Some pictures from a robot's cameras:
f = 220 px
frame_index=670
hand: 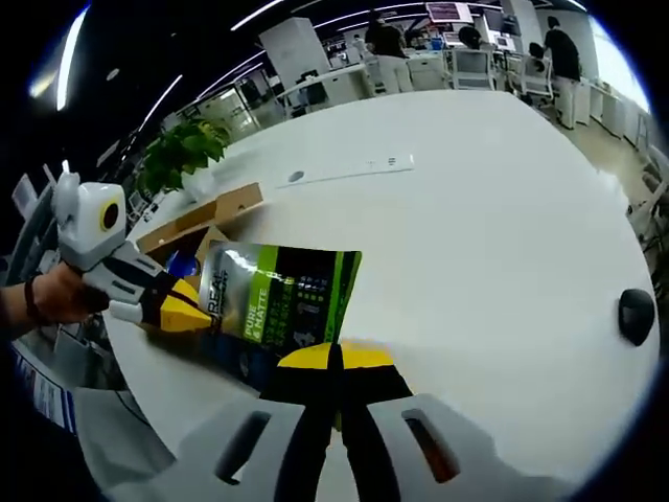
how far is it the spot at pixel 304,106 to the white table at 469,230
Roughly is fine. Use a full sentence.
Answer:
Between the spot at pixel 304,106 and the white table at 469,230, the distance is 4.77 m.
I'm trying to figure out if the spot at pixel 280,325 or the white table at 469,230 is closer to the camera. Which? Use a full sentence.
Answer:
For the spot at pixel 280,325 versus the white table at 469,230, closer to the camera is the spot at pixel 280,325.
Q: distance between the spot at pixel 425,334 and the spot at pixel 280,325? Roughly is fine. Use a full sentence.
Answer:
Taking depth into account, the spot at pixel 425,334 and the spot at pixel 280,325 are 0.13 m apart.
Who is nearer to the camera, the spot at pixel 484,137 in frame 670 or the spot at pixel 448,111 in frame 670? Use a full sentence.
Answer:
Weighing the spot at pixel 484,137 in frame 670 against the spot at pixel 448,111 in frame 670 for camera distance, the nearer is the spot at pixel 484,137 in frame 670.
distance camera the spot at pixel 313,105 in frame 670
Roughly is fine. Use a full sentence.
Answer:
From the lens, the spot at pixel 313,105 in frame 670 is about 3.90 m away.
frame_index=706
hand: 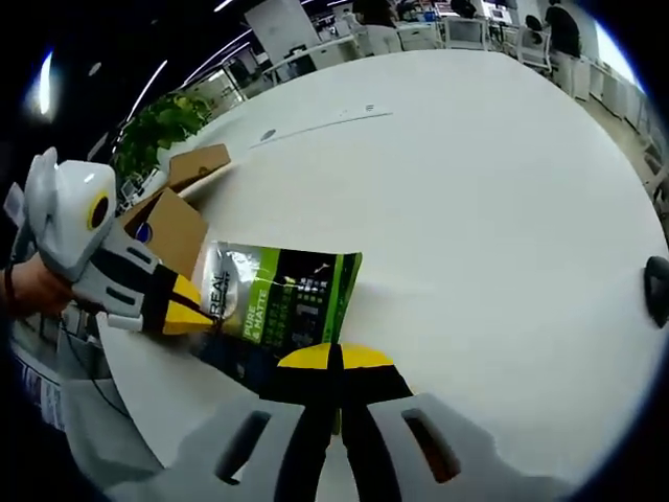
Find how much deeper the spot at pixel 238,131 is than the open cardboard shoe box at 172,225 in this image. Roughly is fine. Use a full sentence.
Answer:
The depth offset of the spot at pixel 238,131 relative to the open cardboard shoe box at 172,225 is 0.30 m.
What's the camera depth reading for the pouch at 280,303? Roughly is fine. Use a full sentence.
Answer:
The estimated depth of the pouch at 280,303 from the camera is 0.15 m.
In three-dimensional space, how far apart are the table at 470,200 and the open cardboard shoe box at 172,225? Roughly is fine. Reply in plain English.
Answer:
Straight-line distance, the table at 470,200 to the open cardboard shoe box at 172,225: 0.33 m.
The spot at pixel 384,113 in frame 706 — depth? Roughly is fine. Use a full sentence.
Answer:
From the lens, the spot at pixel 384,113 in frame 706 is about 0.29 m away.
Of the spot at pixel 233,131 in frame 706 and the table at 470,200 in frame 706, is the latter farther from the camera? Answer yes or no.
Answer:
no
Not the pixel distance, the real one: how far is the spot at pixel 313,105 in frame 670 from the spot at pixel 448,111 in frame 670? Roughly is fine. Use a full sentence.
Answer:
The estimated distance from the spot at pixel 448,111 in frame 670 to the spot at pixel 313,105 in frame 670 is 4.36 m.
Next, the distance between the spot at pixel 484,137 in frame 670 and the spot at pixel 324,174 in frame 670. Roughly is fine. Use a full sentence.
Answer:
Between the spot at pixel 484,137 in frame 670 and the spot at pixel 324,174 in frame 670, the distance is 0.36 m.
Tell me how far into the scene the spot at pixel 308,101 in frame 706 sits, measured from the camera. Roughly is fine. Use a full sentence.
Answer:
The photo places the spot at pixel 308,101 in frame 706 at a depth of 0.44 m.
